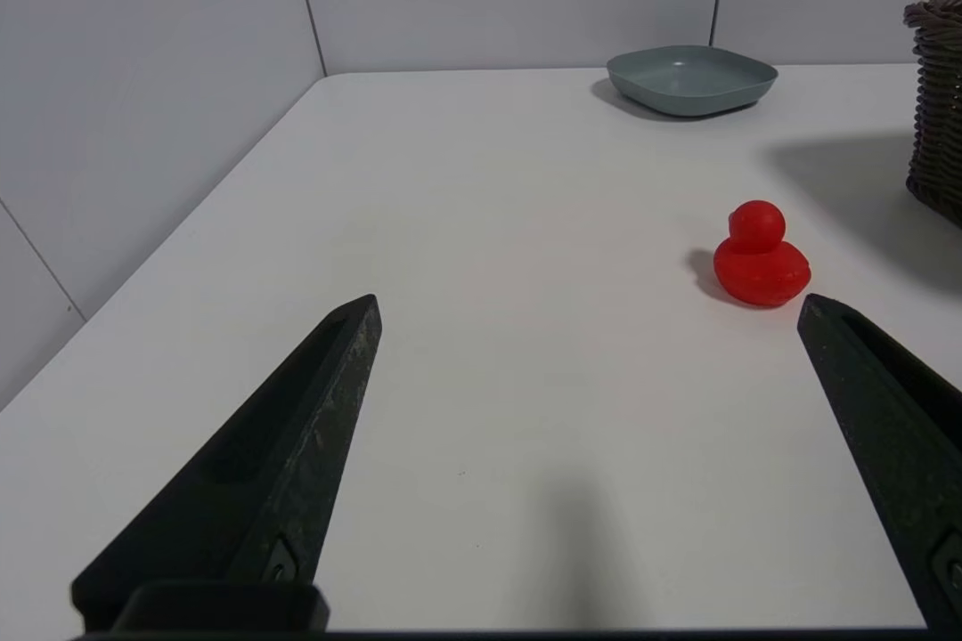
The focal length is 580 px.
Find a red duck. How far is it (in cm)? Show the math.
Position in the image: (760, 255)
Edge pixels: (731, 213), (781, 305)
Apparent size = √((781 - 731)² + (305 - 213)²) = 105 px
True size ≈ 5.4 cm
Distance from the camera = focal length × true size / apparent size = 580 × 5.4 / 105 = 29.8 cm
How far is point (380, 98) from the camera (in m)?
0.541
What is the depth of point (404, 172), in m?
0.423
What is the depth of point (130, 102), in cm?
34.9
